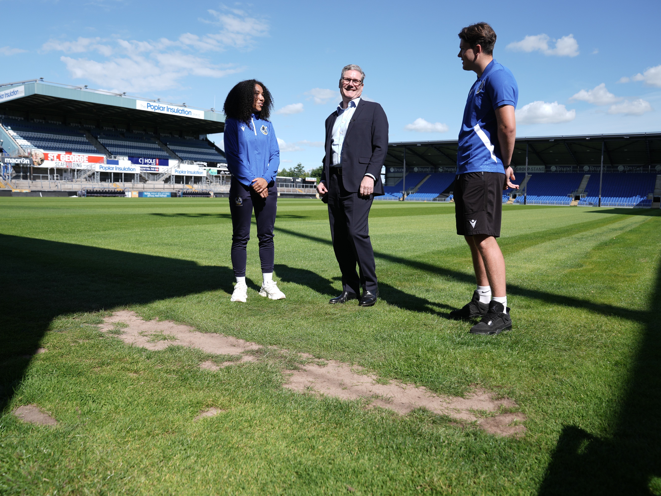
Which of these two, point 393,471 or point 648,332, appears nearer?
point 393,471

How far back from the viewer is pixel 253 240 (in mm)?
8437

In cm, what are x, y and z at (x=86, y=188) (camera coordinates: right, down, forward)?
(-2377, -582, 4347)

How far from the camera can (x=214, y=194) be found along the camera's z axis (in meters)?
50.4

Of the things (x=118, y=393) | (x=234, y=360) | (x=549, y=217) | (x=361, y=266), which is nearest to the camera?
(x=118, y=393)

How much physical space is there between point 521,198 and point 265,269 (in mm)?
58289

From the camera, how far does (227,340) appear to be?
276cm

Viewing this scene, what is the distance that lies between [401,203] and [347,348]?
37.4 metres

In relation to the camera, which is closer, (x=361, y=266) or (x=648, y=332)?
(x=648, y=332)

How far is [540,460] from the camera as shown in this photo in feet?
5.01

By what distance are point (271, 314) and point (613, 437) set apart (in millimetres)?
2283

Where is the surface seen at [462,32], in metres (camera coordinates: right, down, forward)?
(0.93, -1.53, 3.25)

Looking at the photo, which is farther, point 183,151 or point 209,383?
point 183,151

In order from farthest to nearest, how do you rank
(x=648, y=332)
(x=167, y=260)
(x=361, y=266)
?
(x=167, y=260)
(x=361, y=266)
(x=648, y=332)

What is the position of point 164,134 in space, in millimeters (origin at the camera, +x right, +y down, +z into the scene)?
(-23915, -16330, 64446)

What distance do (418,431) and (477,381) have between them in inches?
24.2

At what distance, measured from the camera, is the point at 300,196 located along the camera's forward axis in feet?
197

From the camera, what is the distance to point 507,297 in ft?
13.6

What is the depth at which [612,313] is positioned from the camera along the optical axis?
3.48 meters

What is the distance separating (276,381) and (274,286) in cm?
193

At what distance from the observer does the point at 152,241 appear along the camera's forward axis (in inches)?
308

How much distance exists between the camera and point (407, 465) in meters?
1.49

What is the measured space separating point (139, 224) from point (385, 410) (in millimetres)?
10544
